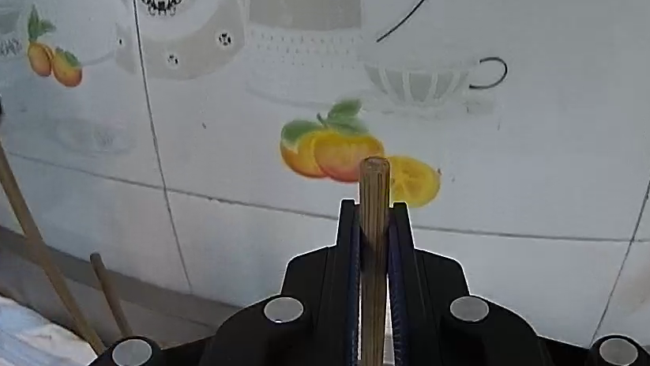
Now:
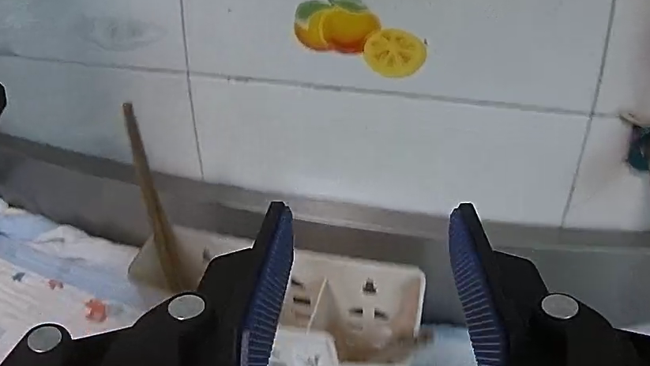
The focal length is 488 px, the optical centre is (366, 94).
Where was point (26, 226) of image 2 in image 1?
[14, 318]
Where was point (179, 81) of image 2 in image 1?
[156, 197]
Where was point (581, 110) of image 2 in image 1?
[621, 236]
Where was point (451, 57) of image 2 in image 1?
[469, 186]
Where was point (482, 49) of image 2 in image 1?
[508, 177]
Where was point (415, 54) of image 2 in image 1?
[426, 184]
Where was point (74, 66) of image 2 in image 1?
[46, 167]
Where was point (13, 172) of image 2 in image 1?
out of view
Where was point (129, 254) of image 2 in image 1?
hidden
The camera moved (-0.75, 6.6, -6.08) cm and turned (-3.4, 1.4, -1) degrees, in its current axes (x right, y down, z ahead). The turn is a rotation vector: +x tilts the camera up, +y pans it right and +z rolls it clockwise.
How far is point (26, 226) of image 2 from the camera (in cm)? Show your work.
In image 1: (14, 318)
Lens distortion: too large to triangulate
Depth ≈ 47.3 cm
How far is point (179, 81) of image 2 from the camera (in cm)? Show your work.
In image 1: (156, 197)
Lens distortion: too large to triangulate
Depth ≈ 40.4 cm
